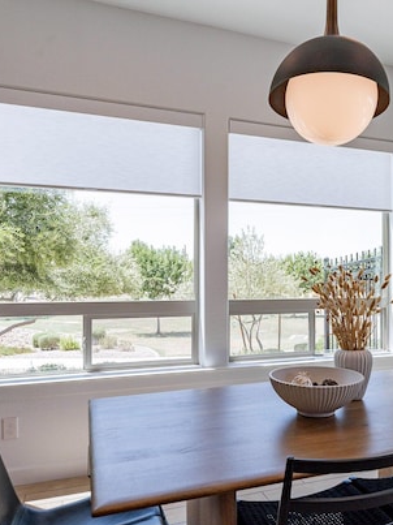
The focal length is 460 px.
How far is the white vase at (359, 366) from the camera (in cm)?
182.6
